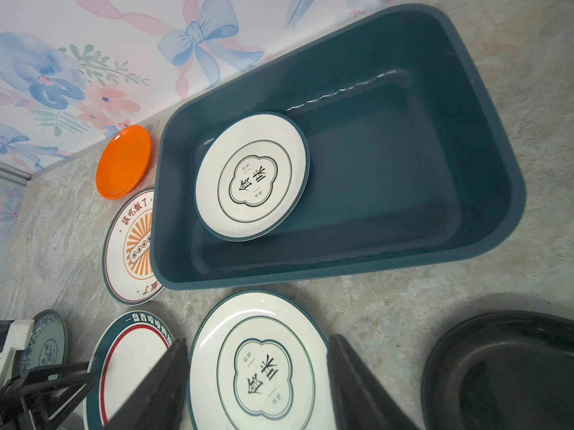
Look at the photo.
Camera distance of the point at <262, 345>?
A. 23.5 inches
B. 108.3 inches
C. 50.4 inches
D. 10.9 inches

D

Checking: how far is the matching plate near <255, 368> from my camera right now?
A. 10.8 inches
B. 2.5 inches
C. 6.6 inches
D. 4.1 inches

A

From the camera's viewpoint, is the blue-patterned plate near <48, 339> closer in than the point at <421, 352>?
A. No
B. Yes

A

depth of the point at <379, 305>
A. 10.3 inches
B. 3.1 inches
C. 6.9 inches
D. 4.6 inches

A

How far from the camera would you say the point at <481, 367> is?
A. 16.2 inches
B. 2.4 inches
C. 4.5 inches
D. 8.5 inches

D

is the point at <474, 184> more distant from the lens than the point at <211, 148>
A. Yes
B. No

B

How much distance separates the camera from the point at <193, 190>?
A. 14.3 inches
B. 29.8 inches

A

